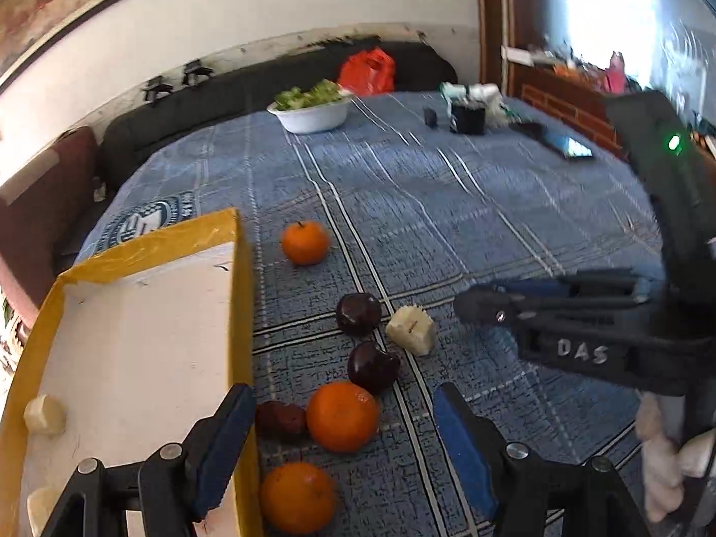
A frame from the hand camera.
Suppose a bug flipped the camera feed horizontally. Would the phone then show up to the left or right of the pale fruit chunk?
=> left
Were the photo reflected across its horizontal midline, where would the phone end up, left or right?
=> right
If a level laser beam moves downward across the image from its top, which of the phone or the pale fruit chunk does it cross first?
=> the phone
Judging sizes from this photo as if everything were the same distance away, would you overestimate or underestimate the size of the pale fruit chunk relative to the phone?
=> overestimate
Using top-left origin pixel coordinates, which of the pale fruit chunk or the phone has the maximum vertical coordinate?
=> the pale fruit chunk
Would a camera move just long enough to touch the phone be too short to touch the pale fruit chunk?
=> no
